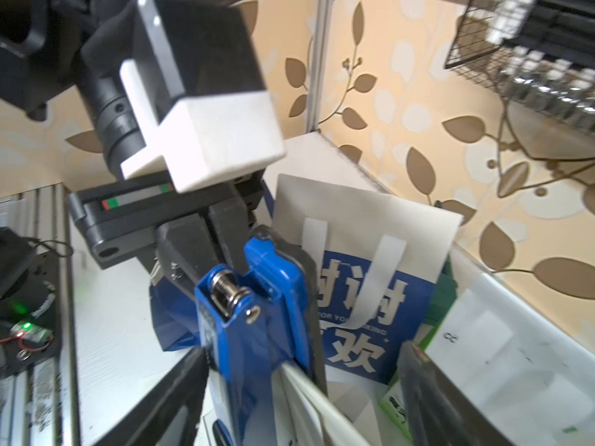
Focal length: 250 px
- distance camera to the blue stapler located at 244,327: 8.1 cm.
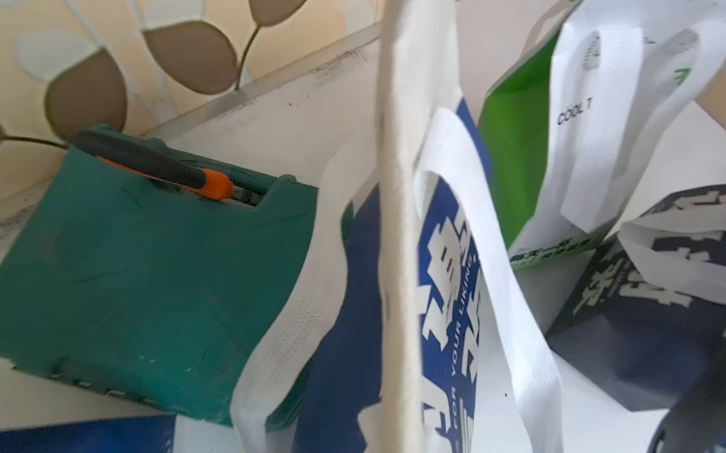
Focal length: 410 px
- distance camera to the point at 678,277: 24.9 cm.
